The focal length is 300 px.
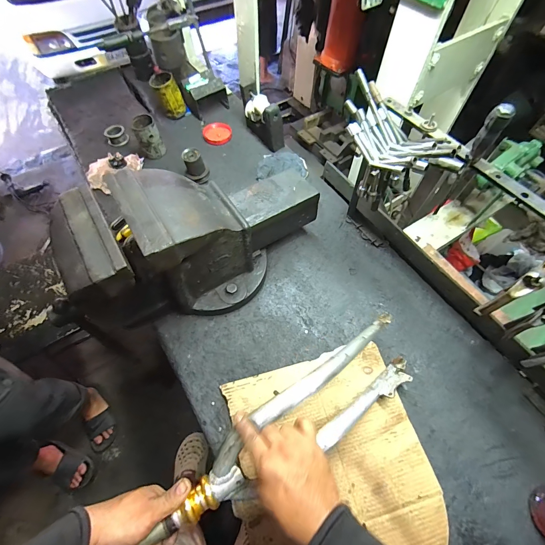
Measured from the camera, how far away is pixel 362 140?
0.51m

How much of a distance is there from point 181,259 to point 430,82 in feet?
2.25

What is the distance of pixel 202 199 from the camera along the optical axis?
56.6 centimetres

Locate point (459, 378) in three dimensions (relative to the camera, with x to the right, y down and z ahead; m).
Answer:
(0.377, 0.213, 0.609)

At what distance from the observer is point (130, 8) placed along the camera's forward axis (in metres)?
0.95

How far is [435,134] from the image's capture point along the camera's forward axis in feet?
1.60

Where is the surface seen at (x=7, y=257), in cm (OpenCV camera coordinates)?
(-168.4, -9.6, 192.2)

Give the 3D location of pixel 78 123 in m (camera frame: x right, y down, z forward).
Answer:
(-0.665, -0.513, 1.037)

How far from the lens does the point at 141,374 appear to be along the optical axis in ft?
4.53

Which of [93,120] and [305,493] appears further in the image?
[93,120]

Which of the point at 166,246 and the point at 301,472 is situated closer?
the point at 301,472

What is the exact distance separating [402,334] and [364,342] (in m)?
0.17

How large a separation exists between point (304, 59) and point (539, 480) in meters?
1.50

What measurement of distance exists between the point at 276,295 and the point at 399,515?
1.468ft

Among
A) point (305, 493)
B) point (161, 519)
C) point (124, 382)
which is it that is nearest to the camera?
point (305, 493)

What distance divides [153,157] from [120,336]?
0.79 m

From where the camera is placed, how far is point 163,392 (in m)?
1.36

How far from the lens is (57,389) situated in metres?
1.01

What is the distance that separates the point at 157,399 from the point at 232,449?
1069 millimetres

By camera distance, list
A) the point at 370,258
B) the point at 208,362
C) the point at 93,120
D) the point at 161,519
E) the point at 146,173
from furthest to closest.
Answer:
the point at 93,120 > the point at 370,258 > the point at 208,362 > the point at 146,173 > the point at 161,519

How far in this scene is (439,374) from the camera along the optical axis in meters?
0.61

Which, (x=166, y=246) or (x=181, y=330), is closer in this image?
(x=166, y=246)

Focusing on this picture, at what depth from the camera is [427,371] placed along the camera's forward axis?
61.5 cm
